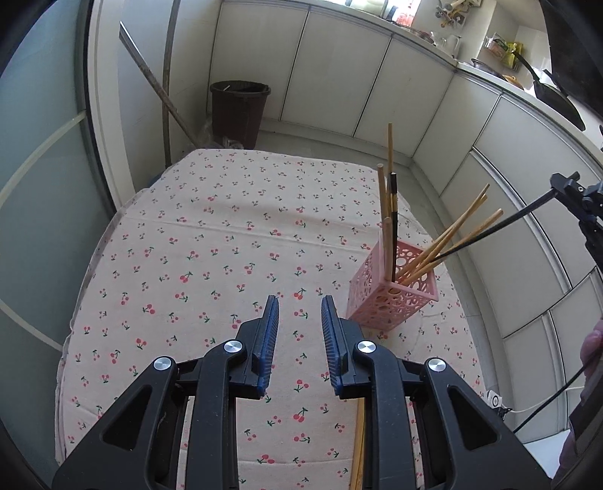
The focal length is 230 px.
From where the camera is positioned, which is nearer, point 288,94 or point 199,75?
point 199,75

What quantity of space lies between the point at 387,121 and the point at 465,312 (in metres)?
1.021

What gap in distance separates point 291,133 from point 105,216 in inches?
41.60

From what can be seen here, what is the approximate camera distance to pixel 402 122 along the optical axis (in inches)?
42.32

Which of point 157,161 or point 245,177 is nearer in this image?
point 245,177

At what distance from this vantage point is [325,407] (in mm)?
217

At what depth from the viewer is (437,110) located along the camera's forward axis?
980mm

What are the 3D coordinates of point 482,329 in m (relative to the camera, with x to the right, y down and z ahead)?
(0.707, 0.325, 0.657)

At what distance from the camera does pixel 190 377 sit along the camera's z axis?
0.064 meters

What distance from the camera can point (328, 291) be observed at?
0.318m

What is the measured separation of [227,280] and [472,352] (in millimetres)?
420

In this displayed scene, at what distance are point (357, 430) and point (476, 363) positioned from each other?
9.94 inches

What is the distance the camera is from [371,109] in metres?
1.032

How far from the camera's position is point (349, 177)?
0.514 meters

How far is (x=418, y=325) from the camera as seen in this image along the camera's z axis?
31.2cm

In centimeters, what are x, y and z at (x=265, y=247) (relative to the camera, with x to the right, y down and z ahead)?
(-5.3, 0.2, 34.0)

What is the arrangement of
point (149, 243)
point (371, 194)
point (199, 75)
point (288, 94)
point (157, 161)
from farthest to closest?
1. point (288, 94)
2. point (199, 75)
3. point (157, 161)
4. point (371, 194)
5. point (149, 243)

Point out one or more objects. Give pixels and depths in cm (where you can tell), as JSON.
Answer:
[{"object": "pink perforated plastic holder", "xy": [392, 297], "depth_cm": 23.7}, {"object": "wooden chopsticks", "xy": [445, 241]}]
